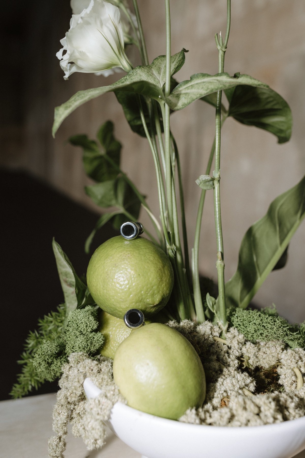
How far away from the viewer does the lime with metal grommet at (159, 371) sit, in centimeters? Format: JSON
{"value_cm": 33.9}

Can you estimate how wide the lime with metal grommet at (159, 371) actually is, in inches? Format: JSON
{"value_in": 2.2}

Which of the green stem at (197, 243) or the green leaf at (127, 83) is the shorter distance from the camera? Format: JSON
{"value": "green leaf"}

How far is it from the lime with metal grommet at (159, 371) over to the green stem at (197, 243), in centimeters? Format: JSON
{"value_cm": 14.1}

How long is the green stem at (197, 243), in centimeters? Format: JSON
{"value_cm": 16.1}

